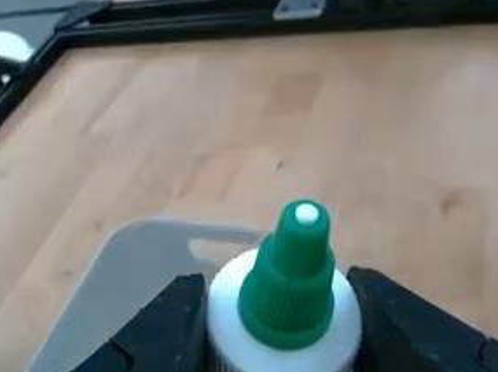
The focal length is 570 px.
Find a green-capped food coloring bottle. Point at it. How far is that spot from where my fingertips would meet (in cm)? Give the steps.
Where the fingertips would meet: at (271, 287), depth: about 11.0 cm
Green-capped food coloring bottle: at (282, 325), depth: about 8.5 cm
Ahead = object depth - fingertip depth = 8.5 - 11.0 = -2.5 cm
Right of the fingertips: about -0.1 cm
Down from the fingertips: about 0.2 cm
Straight-line distance = sqrt(ahead^2 + right^2 + down^2) = sqrt((-2.5)^2 + (-0.1)^2 + 0.2^2) = 2.5 cm
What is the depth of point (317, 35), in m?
0.574
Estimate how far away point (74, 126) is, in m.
0.586
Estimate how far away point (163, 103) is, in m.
0.568
